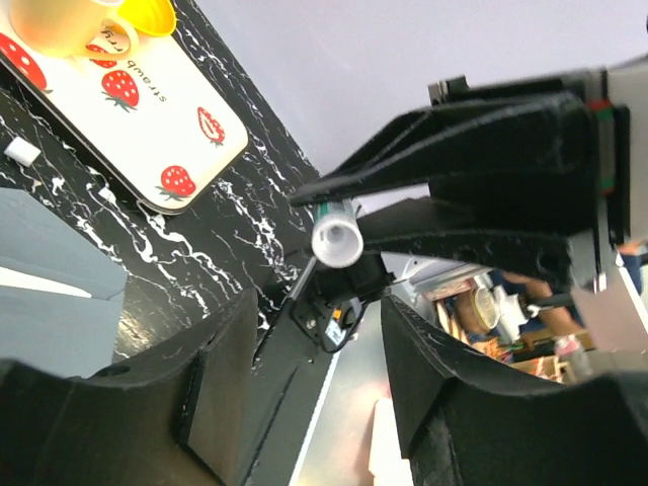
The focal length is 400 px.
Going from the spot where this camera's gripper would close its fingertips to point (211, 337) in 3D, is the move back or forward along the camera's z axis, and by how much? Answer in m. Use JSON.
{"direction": "back", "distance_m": 0.055}

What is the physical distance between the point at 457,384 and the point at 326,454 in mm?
537

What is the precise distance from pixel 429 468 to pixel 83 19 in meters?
0.492

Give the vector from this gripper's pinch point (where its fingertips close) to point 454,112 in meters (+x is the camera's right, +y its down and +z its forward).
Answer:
(0.057, -0.077, 0.020)

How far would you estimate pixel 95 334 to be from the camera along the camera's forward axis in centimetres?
36.0

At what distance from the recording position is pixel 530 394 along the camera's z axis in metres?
0.043

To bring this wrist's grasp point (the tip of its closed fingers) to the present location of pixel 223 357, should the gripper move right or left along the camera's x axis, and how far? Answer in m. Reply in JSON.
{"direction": "left", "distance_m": 0.023}

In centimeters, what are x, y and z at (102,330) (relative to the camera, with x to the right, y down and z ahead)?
(-20.8, 7.8, 36.6)

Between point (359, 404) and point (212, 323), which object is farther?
point (359, 404)

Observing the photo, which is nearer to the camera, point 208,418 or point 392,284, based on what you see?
point 208,418

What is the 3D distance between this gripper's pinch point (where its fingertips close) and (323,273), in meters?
0.492

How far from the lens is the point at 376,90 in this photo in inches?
30.09

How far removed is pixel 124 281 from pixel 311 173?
18.51 inches

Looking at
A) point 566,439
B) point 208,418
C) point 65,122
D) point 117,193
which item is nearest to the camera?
point 566,439

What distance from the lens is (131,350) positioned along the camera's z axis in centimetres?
38.5

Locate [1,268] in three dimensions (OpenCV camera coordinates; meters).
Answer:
(-0.266, 0.018, 0.320)

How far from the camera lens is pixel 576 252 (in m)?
0.133

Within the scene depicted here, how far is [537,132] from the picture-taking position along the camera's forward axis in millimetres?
123

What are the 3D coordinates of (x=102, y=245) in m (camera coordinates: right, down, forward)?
(-0.228, -0.001, 0.401)

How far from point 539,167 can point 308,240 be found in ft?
1.903

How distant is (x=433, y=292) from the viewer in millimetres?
988

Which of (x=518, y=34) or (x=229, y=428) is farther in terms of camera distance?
(x=518, y=34)

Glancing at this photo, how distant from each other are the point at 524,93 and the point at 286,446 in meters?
0.468

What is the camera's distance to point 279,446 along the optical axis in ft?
1.565

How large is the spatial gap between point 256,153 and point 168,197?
0.229 metres

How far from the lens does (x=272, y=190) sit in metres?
0.672

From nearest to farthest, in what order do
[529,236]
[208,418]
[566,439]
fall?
[566,439] → [208,418] → [529,236]
